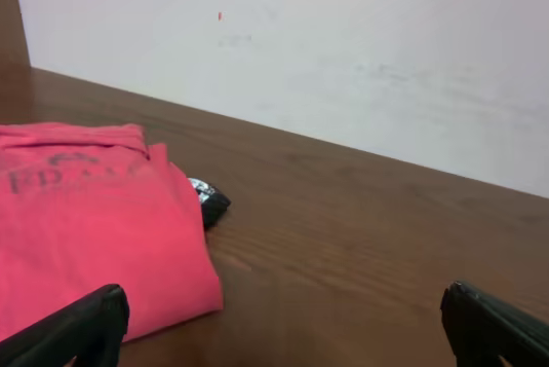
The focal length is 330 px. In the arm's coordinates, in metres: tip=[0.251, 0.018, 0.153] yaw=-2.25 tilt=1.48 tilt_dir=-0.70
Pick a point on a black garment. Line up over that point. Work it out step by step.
Black garment: at (209, 204)
Where the gripper would land: below the picture
Error right in the picture ≈ -0.049 m
Error up in the picture ≈ 0.219 m
Picture right, in the arm's axes = (cos(yaw), sin(yaw)) = (cos(-2.25), sin(-2.25)) = (-0.628, -0.778)
Picture up, in the arm's axes = (-sin(yaw), cos(yaw)) = (0.778, -0.628)
Move = error right · picture right + error up · picture up = -0.049 · (-0.628, -0.778) + 0.219 · (0.778, -0.628) = (0.201, -0.099) m
Goal = tip + move = (0.251, 0.018) + (0.201, -0.099) = (0.452, -0.081) m
Length of the move = √(0.201² + (-0.099)²) = 0.224 m
Lined up before the move (within 0.02 m)? 0.224 ≥ 0.02, so no
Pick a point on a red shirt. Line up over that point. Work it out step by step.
Red shirt: at (57, 233)
Where the gripper would land: below the picture
Error right in the picture ≈ -0.140 m
Error up in the picture ≈ 0.117 m
Picture right, in the arm's axes = (cos(yaw), sin(yaw)) = (cos(-2.25), sin(-2.25)) = (-0.628, -0.778)
Picture up, in the arm's axes = (-sin(yaw), cos(yaw)) = (0.778, -0.628)
Move = error right · picture right + error up · picture up = -0.140 · (-0.628, -0.778) + 0.117 · (0.778, -0.628) = (0.179, 0.035) m
Goal = tip + move = (0.251, 0.018) + (0.179, 0.035) = (0.430, 0.053) m
Length of the move = √(0.179² + 0.035²) = 0.182 m
Lined up before the move (within 0.02 m)? 0.182 ≥ 0.02, so no
